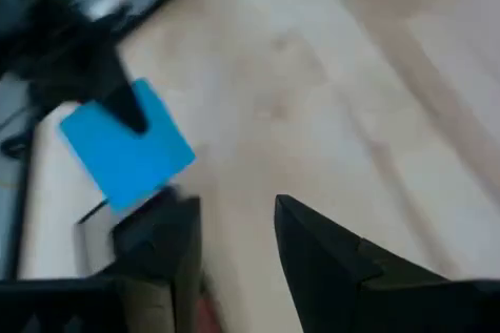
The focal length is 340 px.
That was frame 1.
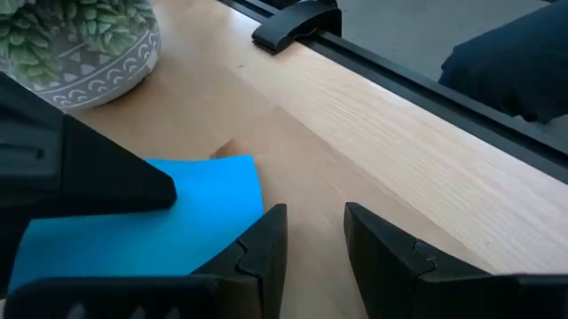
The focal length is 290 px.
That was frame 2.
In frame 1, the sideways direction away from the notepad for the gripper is right.
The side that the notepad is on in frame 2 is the left.
